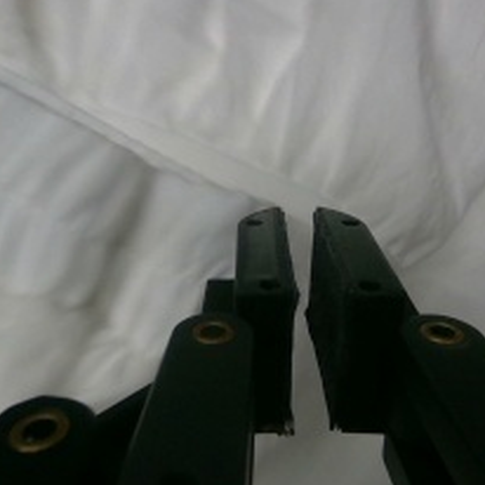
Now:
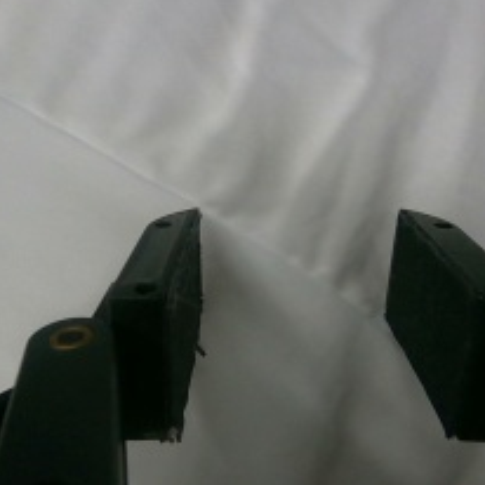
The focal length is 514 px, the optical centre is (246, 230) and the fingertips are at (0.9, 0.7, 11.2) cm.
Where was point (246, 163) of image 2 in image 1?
[224, 111]
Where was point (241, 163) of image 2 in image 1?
[221, 111]
